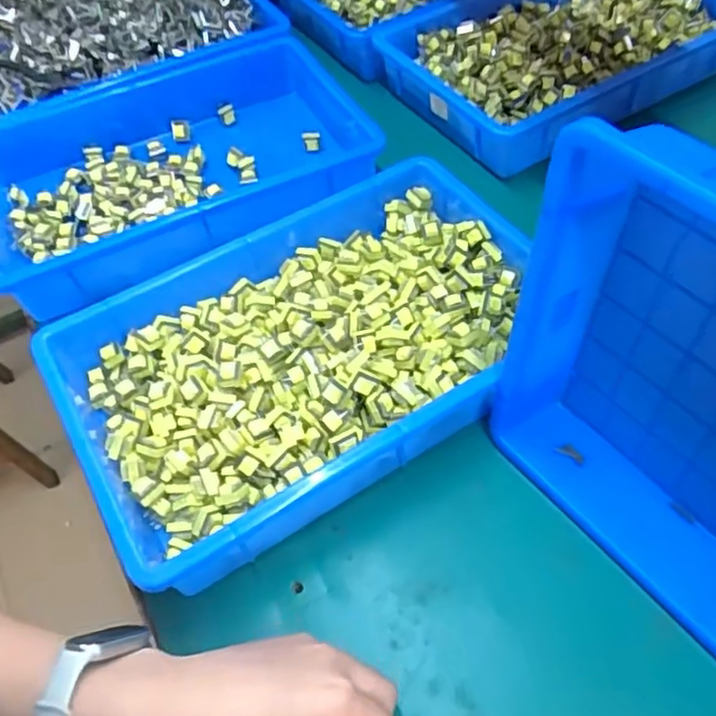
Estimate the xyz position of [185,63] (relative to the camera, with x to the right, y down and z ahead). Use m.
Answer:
(-0.183, -0.314, 0.742)

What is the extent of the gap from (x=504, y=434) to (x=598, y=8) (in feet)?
1.81

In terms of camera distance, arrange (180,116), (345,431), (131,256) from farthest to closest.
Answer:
(180,116), (131,256), (345,431)

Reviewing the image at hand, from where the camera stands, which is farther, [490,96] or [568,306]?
[490,96]

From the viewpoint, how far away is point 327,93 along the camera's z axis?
75.6 cm

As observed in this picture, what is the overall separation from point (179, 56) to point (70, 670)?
662 mm

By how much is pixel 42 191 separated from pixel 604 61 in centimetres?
60.6

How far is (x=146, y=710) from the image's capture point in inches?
11.58

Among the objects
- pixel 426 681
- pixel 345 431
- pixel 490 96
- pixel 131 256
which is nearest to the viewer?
pixel 426 681

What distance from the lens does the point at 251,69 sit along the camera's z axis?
2.486ft

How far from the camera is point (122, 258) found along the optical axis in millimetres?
584

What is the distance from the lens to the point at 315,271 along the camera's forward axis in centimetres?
56.6

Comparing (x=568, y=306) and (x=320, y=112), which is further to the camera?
(x=320, y=112)

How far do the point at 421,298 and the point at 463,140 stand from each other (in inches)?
10.15

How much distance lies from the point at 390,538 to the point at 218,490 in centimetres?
12.2

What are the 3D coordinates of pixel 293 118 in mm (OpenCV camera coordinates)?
(-71, -270, 767)

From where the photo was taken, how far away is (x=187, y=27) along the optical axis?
2.539ft

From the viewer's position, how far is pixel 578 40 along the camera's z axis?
0.69 m

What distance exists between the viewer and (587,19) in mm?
723

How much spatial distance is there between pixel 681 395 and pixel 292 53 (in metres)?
0.58

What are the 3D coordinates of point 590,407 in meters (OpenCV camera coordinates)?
(0.169, 0.036, 0.455)

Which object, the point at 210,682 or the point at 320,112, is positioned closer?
the point at 210,682

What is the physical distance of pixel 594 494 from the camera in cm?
43.1
